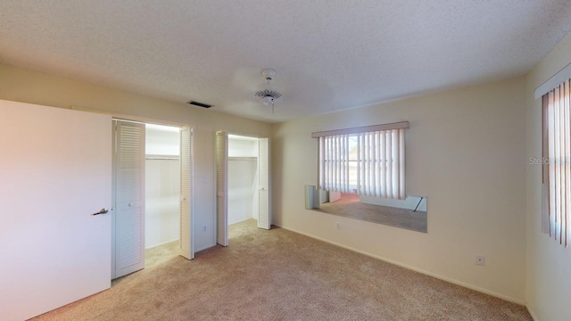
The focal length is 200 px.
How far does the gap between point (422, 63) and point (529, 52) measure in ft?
2.58

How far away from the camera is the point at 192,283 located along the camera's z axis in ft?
8.38

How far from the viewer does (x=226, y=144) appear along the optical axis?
3725 millimetres

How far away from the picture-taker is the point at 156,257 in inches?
129

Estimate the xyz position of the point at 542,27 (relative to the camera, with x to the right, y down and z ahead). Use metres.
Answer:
(1.76, -0.92, 1.41)

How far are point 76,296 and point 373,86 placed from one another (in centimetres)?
412

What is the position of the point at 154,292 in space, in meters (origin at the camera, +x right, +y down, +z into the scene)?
(-1.50, 1.52, 2.36)

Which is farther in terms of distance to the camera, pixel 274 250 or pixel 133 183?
pixel 274 250

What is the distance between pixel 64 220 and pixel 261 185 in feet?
10.2

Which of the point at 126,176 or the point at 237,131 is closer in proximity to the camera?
the point at 126,176

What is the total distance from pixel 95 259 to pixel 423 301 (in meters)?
3.67

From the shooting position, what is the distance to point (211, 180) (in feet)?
12.3

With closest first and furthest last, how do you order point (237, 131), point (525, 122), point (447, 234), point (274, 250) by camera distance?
point (525, 122)
point (447, 234)
point (274, 250)
point (237, 131)

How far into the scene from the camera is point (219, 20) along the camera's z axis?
4.46 feet

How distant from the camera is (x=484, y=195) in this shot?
2395mm

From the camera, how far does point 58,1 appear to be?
119cm

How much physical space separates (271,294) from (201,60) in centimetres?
258

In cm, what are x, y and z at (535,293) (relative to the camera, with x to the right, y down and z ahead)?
(240, 128, 197)

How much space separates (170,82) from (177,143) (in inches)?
83.7

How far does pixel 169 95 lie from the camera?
2895mm

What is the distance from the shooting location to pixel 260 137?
464 cm

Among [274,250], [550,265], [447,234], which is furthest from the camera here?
[274,250]
